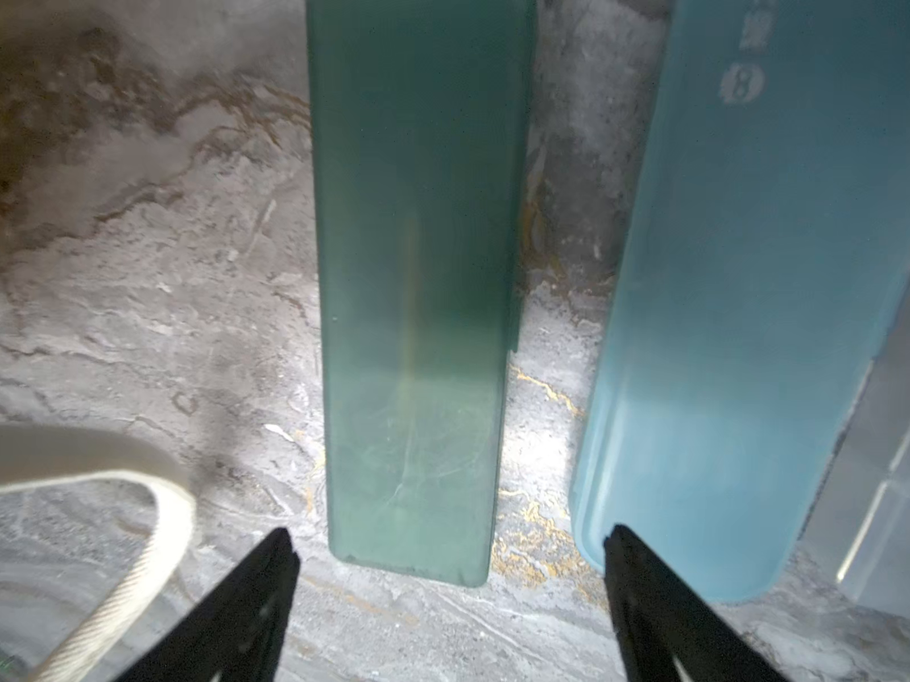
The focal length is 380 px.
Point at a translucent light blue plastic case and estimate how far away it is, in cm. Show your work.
Position in the image: (751, 296)
Endpoints: (627, 238), (897, 310)
Apparent size = sqrt((897 - 627)^2 + (310 - 238)^2) = 279 px
Actual size ≈ 8.3 cm
Distance = focal length * actual size / apparent size = 380 * 8.3 / 279 = 11.3 cm
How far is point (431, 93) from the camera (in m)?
0.116
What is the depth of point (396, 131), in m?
0.120
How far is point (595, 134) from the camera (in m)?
0.132
